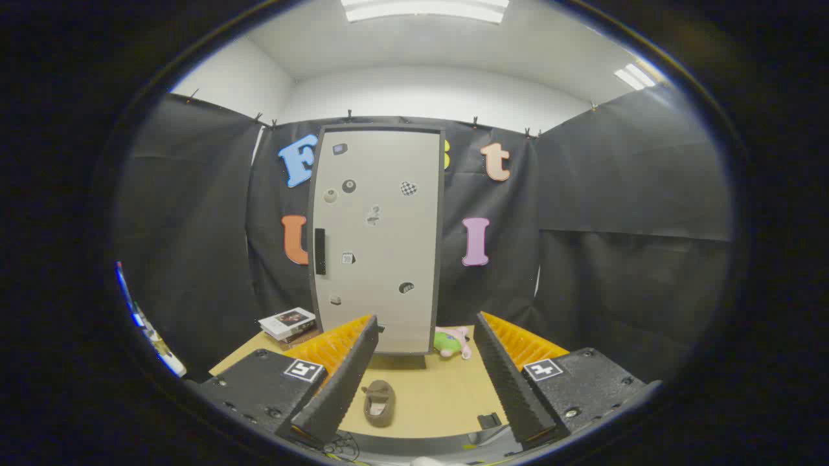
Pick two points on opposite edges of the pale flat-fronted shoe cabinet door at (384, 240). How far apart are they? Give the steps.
True size ≈ 33.5 cm
Opposite edges: (313, 238), (437, 243)
Apparent size = √((437 - 313)² + (243 - 238)²) = 124 px
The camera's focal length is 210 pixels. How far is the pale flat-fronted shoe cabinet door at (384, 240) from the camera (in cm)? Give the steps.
Depth = focal length × true size / apparent size = 210 × 33.5 / 124 = 56.7 cm
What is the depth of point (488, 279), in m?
1.191
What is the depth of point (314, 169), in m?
0.515
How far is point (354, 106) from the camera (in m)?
1.038
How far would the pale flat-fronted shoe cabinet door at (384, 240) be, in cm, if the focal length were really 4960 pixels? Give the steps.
Depth = focal length × true size / apparent size = 4960 × 33.5 / 124 = 1340.0 cm
